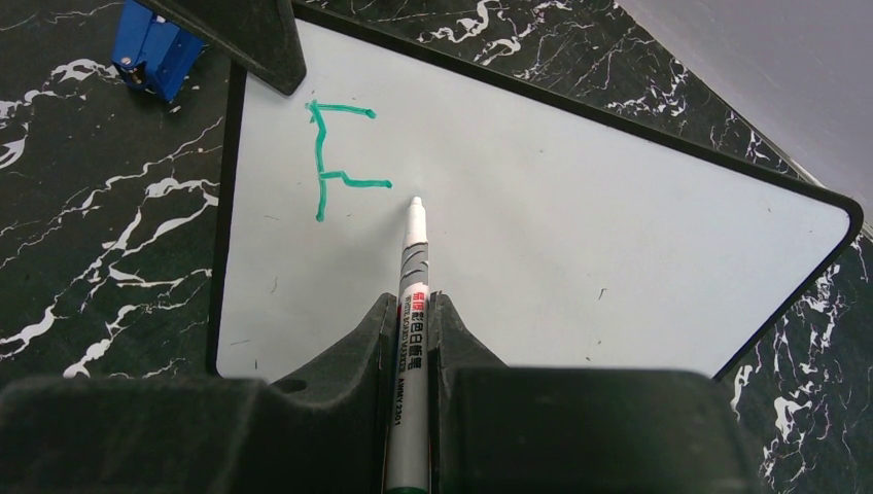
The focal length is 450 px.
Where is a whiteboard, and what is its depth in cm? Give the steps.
Location: (623, 254)
Opposite edges: (223, 195), (838, 249)
Apparent span = √((838 − 223)² + (249 − 195)²) = 617 px
Real span ≈ 29.8 cm
Depth = focal length × real span ÷ apparent span = 450 × 29.8 ÷ 617 = 21.7 cm
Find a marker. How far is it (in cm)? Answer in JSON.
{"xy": [416, 462], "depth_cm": 9.9}
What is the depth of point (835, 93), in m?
0.488
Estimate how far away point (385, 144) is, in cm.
18.3
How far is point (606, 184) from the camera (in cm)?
20.0
